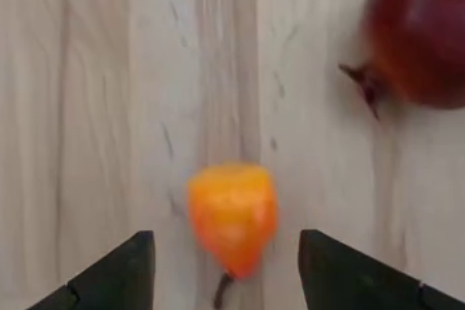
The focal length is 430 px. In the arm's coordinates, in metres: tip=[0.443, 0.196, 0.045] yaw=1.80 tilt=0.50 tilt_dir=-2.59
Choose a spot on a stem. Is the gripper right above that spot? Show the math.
Stem: at (222, 289)
Where the gripper would land: (229, 242)
Error right in the picture ≈ -0.004 m
Error up in the picture ≈ -0.017 m
Picture right, in the arm's axes = (cos(yaw), sin(yaw)) = (cos(1.80), sin(1.80)) = (-0.227, 0.974)
Picture up, in the arm's axes = (-sin(yaw), cos(yaw)) = (-0.974, -0.227)
Move = error right × picture right + error up × picture up = -0.004 × (-0.227, 0.974) + (-0.017) × (-0.974, -0.227) = (0.017, 0.000) m
Target = tip + move = (0.443, 0.196) + (0.017, 0.000) = (0.460, 0.196) m
Length of the move = √(0.017² + 0.000²) = 0.017 m
Lined up (within 0.02 m)? 0.017 < 0.02, so yes
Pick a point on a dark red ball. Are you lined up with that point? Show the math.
Dark red ball: at (455, 19)
Where the gripper would land: (229, 242)
Error right in the picture ≈ 0.057 m
Error up in the picture ≈ 0.055 m
Picture right, in the arm's axes = (cos(yaw), sin(yaw)) = (cos(1.80), sin(1.80)) = (-0.227, 0.974)
Picture up, in the arm's axes = (-sin(yaw), cos(yaw)) = (-0.974, -0.227)
Move = error right × picture right + error up × picture up = 0.057 × (-0.227, 0.974) + 0.055 × (-0.974, -0.227) = (-0.067, 0.043) m
Target = tip + move = (0.443, 0.196) + (-0.067, 0.043) = (0.376, 0.239) m
Length of the move = √((-0.067)² + 0.043²) = 0.080 m
Lined up (within 0.02 m)? 0.080 ≥ 0.02, so no
